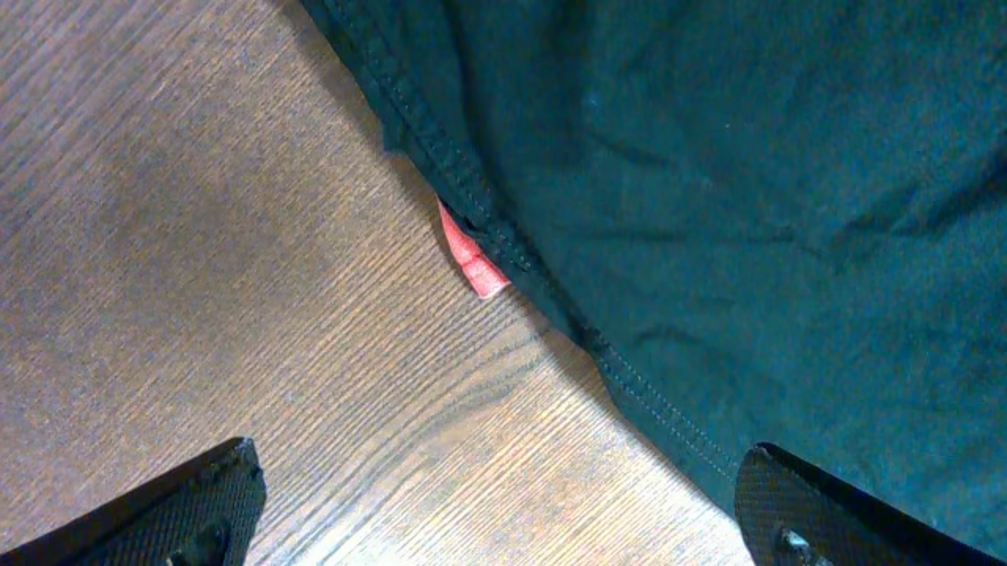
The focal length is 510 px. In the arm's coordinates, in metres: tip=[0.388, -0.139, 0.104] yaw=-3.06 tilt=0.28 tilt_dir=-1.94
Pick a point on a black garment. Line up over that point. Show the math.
Black garment: at (715, 164)
Spot straight below the gripper: (465, 317)
Gap right in the image ≈ 0.099 m
Gap up in the image ≈ 0.061 m
Image right, in the arm's axes = (cos(yaw), sin(yaw)) = (cos(-3.06), sin(-3.06)) = (-0.997, -0.082)
Image up, in the arm's axes = (-sin(yaw), cos(yaw)) = (0.082, -0.997)
Move = gap right × image right + gap up × image up = 0.099 × (-0.997, -0.082) + 0.061 × (0.082, -0.997) = (-0.094, -0.069) m
Target = tip + move = (0.388, -0.139) + (-0.094, -0.069) = (0.294, -0.208) m
Length of the move = √((-0.094)² + (-0.069)²) = 0.117 m
Lined up to begin with (within 0.02 m)? 0.117 ≥ 0.02, so no
